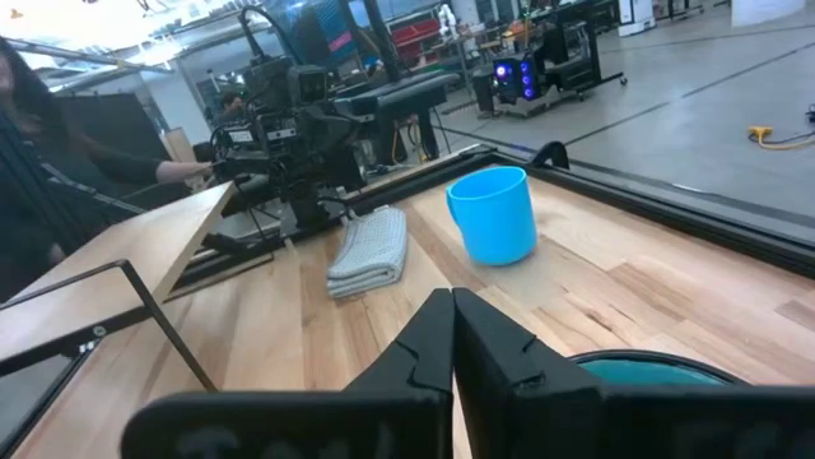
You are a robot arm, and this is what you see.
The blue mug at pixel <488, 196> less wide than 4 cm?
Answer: no
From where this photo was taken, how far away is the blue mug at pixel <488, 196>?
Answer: 41.9 cm
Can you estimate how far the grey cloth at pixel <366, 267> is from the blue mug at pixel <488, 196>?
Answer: 17.8 cm
